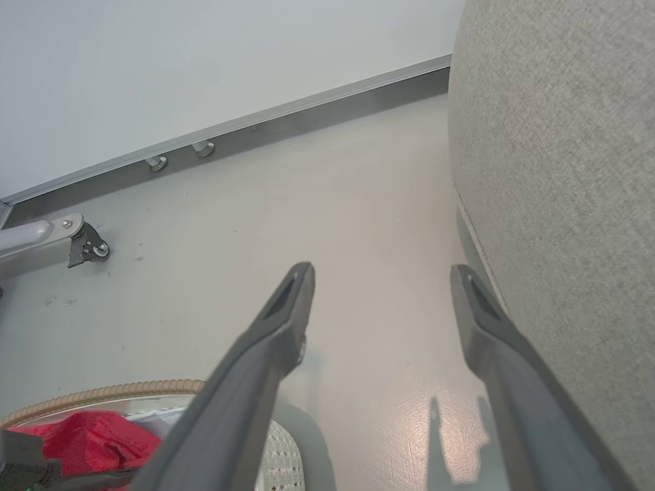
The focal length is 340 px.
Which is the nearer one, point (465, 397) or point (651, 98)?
point (651, 98)

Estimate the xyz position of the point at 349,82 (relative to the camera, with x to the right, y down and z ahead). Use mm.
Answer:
(36, -256, 534)

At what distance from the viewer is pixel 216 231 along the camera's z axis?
0.576 m

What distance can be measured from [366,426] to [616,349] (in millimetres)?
294

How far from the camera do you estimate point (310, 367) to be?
1.349ft

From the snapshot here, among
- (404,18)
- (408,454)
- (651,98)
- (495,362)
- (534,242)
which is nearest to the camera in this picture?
(495,362)

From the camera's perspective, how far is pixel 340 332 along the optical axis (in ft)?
1.381

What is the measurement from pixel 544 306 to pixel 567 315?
2.4cm

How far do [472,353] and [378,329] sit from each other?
1.096 ft

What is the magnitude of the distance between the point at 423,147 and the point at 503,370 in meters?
0.507

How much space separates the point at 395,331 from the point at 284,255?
19.8cm

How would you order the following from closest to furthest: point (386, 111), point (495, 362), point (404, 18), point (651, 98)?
point (495, 362), point (651, 98), point (404, 18), point (386, 111)

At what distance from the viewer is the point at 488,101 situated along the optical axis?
188 millimetres

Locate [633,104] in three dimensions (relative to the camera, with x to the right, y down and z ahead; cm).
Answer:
(10.5, -4.9, 10.3)

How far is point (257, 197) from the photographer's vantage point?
58.5cm

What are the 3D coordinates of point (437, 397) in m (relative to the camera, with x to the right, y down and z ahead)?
(0.116, 0.161, 0.347)

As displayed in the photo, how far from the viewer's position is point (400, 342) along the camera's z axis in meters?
0.389

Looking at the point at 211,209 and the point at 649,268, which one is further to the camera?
the point at 211,209

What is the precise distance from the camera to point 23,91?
51.4 cm

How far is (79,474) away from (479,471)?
0.351m

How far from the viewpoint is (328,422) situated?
37.3 centimetres

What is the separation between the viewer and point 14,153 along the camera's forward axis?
60.2 centimetres

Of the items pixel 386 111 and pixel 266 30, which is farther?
pixel 386 111
